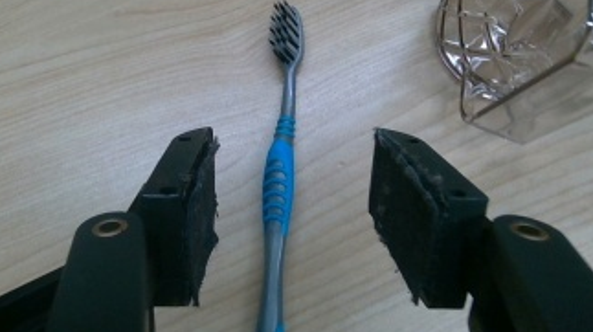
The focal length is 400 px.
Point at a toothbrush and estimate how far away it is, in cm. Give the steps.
Position in the image: (279, 184)
Edge pixels: (263, 178), (294, 180)
Size in pixels = sqrt((294 - 263)^2 + (180 - 178)^2) = 31 px
True size: about 1.2 cm
Depth = focal length * true size / size in pixels = 400 * 1.2 / 31 = 15.5 cm
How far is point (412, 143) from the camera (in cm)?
9.3
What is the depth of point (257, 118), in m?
0.180
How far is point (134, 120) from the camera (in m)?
0.182
